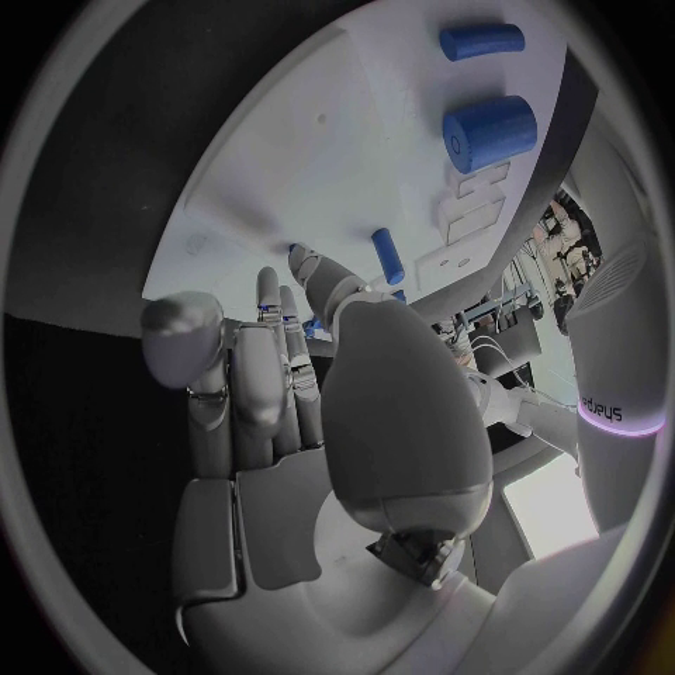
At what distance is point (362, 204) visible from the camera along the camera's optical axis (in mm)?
129

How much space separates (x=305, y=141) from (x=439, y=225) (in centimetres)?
15.5

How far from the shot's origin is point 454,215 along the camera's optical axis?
0.140 meters

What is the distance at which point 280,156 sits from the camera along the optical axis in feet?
0.274

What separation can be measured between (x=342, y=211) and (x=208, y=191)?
3.62 inches

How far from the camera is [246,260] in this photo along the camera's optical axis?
0.504ft

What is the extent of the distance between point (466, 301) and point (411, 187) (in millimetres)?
569

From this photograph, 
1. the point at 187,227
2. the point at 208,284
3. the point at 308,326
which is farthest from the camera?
the point at 308,326

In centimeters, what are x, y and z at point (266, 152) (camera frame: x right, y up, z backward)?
(-3.5, 7.8, -7.9)

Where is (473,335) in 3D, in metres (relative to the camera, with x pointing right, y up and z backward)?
(1.162, 0.008, -1.308)

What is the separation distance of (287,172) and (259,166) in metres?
0.017

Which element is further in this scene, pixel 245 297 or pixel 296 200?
pixel 245 297

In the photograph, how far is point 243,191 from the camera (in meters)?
0.092

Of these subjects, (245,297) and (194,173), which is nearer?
(194,173)

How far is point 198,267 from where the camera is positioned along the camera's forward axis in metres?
0.138

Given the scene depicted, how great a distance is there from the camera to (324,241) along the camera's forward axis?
5.93 inches

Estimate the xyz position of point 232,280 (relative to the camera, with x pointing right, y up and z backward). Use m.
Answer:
(-0.098, 0.044, -0.168)

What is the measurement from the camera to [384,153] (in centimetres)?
9.7

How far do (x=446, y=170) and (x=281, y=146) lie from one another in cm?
12.6

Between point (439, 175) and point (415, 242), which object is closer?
point (439, 175)

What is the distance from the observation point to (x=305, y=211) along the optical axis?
12.1cm

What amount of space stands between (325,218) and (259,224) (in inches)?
1.91

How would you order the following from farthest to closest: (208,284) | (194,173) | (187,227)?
(208,284), (187,227), (194,173)
